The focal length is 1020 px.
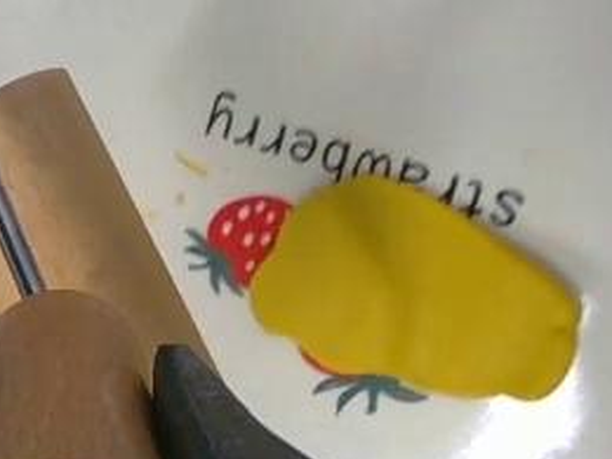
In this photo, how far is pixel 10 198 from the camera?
191 millimetres

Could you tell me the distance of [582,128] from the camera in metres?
0.335

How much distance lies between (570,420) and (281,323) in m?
0.095

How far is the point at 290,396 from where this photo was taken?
0.369 meters

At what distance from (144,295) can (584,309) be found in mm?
175

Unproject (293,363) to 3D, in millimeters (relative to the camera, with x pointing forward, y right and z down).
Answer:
(367, -6, 47)

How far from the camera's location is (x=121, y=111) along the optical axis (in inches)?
14.77

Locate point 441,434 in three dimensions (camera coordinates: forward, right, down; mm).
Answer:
(356, 42, 68)

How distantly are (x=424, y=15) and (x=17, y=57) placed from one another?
0.154 m

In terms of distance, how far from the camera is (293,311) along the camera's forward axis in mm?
361

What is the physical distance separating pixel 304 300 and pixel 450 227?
0.055m

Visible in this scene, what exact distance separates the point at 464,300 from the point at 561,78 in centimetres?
7.3

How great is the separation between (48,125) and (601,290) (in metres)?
0.196

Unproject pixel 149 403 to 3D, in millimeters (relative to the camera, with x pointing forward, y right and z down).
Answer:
(130, -20, 22)

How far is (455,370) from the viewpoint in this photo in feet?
1.138

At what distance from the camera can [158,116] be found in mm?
372

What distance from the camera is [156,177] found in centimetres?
37.4

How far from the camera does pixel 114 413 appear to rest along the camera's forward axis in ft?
0.383
